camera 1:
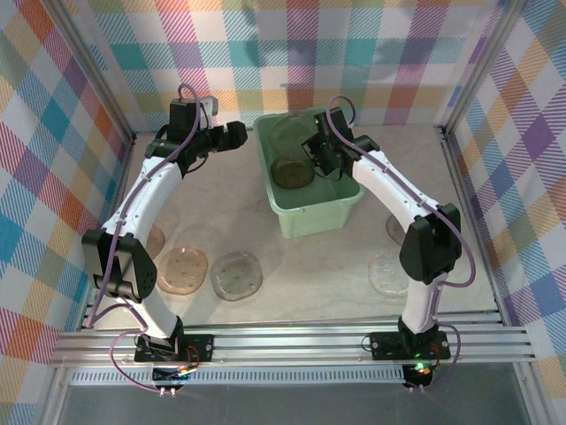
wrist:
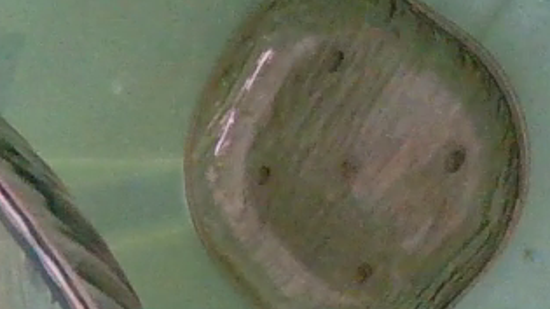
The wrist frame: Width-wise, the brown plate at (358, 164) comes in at 14.3 cm.
